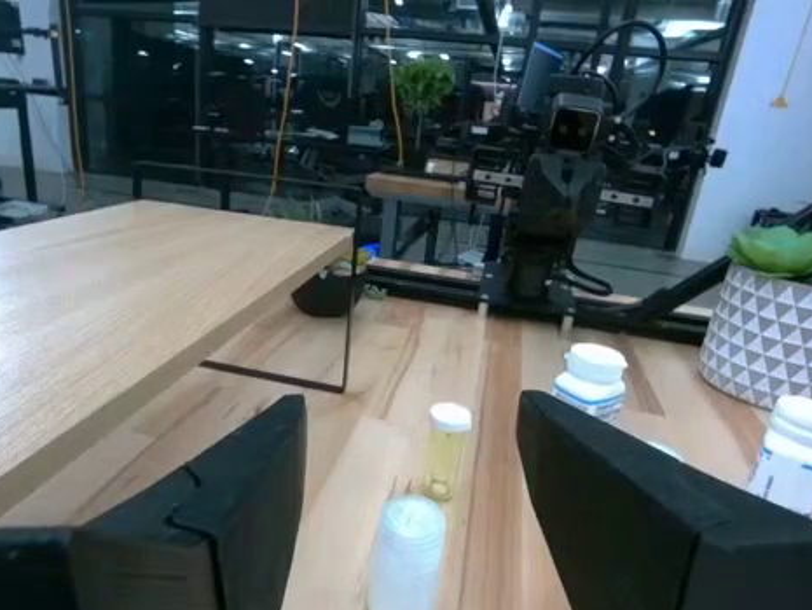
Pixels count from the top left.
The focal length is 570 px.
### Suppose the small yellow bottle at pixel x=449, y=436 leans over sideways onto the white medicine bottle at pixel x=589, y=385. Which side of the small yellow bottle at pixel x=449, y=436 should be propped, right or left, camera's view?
right

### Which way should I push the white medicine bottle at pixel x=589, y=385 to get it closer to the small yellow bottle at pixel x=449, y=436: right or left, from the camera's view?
left

